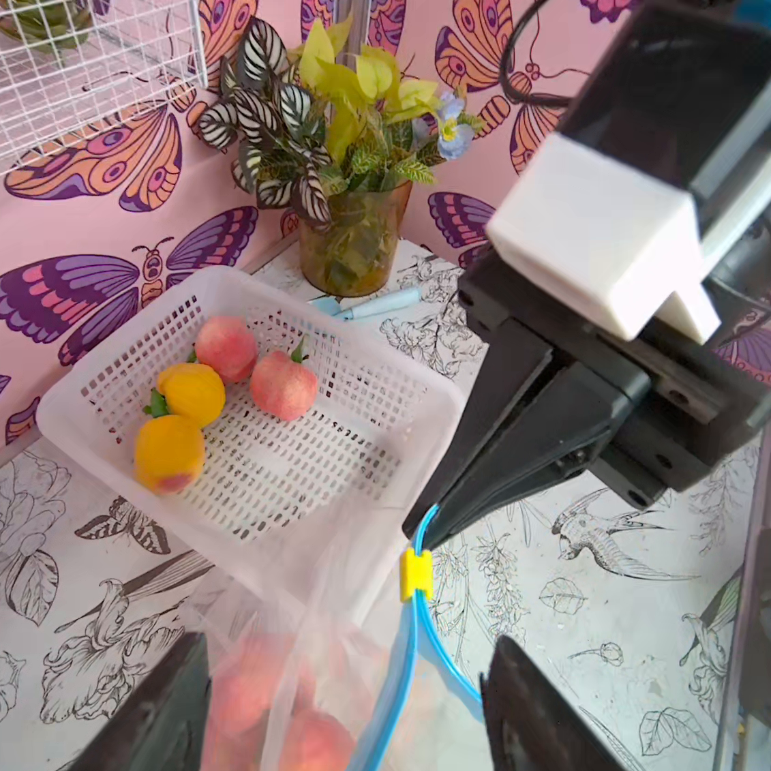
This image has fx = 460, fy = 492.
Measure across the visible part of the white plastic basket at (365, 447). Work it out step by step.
Real size ≈ 26.4 cm
Edges: (183, 539), (320, 314)
Size in pixels = √((320 − 183)² + (539 − 314)²) = 263 px
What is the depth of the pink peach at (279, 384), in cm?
50.1
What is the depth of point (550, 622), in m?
0.450
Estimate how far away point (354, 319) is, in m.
0.665
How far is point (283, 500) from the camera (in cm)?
49.4
